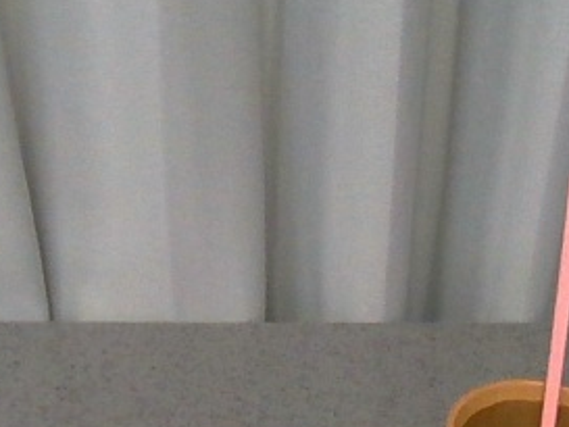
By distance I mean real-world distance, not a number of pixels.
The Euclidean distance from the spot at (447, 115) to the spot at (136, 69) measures 23.9 centimetres.
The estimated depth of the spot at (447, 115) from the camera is 64.7 centimetres.
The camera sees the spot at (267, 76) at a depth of 60.8 centimetres.
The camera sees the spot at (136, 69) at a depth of 56.0 centimetres.
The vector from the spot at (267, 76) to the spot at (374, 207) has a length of 12.2 centimetres.
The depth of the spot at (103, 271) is 64.3 centimetres.
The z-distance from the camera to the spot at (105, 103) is 58.0 centimetres.
